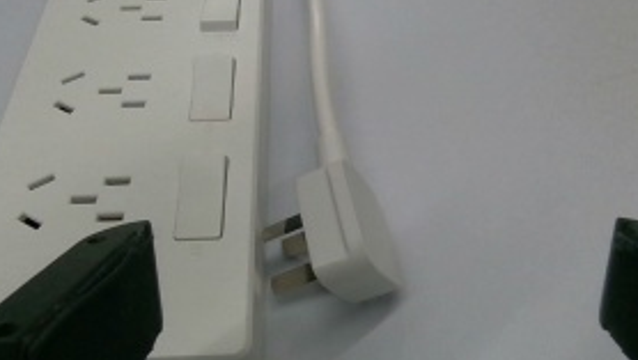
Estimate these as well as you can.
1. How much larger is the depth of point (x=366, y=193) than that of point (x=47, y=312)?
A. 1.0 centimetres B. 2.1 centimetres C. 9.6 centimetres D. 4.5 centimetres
C
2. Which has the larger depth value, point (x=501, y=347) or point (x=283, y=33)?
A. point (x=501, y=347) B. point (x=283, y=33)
B
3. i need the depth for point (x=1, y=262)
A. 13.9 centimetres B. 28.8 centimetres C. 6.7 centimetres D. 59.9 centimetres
A
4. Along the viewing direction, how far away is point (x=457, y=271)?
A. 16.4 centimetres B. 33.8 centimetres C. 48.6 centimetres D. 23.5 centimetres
A
